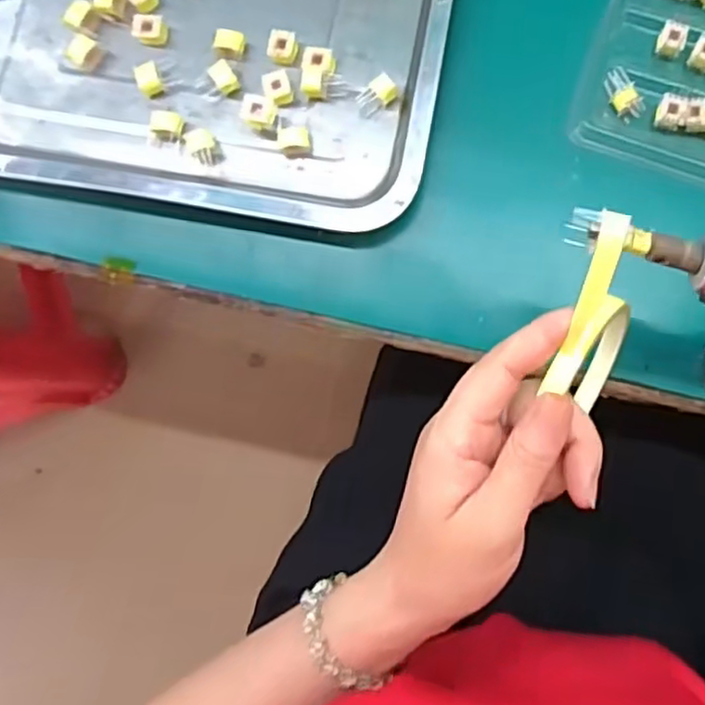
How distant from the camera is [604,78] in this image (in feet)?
1.183

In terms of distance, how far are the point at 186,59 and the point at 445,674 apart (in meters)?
0.351

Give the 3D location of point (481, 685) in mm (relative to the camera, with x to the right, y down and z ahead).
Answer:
(58, 136, 314)

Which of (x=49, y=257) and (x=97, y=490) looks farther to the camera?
(x=97, y=490)

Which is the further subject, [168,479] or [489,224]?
[168,479]

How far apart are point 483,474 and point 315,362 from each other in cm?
84.8

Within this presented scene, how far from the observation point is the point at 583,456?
274mm

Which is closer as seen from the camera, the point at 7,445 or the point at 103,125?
the point at 103,125

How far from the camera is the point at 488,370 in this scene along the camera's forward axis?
0.277 meters

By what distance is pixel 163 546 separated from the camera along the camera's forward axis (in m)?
1.199

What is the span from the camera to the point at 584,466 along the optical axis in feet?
0.896

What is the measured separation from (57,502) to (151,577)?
0.625 ft

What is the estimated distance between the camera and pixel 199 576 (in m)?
1.205

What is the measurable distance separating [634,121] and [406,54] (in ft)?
0.455

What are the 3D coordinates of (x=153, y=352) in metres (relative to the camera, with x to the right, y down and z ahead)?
(-0.292, -0.015, 1.116)

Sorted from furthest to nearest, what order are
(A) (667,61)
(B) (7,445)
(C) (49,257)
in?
(B) (7,445), (C) (49,257), (A) (667,61)

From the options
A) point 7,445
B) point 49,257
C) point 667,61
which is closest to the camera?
point 667,61

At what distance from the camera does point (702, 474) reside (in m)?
0.460

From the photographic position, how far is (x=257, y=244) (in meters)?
0.394

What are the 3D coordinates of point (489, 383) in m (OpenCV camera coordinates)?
(0.056, 0.010, 0.276)

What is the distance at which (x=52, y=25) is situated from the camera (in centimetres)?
40.5

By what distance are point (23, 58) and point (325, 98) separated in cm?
17.8
